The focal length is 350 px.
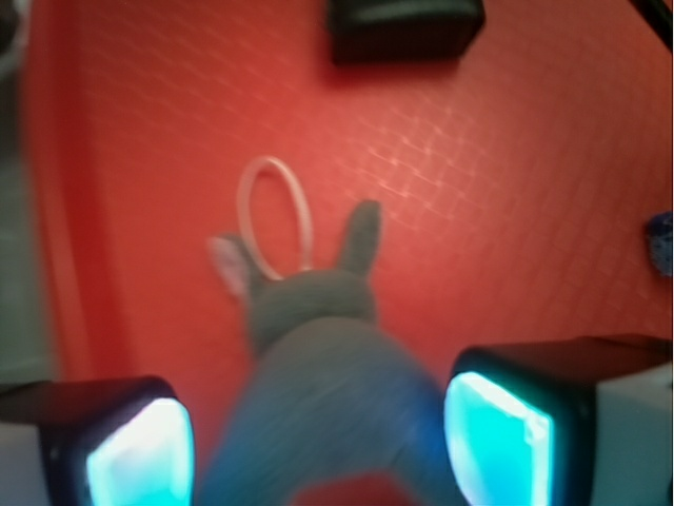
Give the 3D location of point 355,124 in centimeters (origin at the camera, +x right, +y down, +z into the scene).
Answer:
(1.4, -5.3, 13.8)

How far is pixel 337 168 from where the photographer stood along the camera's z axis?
137 mm

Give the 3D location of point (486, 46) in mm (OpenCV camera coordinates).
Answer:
(69, -88, 138)

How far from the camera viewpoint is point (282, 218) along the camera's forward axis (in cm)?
13.5

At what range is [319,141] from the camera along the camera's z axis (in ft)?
0.452

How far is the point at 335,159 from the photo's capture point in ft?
0.452

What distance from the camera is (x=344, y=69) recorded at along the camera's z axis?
0.457 ft

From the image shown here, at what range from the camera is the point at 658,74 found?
5.21 inches

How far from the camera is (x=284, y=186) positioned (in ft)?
0.447

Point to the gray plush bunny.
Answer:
(316, 349)

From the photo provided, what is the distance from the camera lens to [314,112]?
138mm
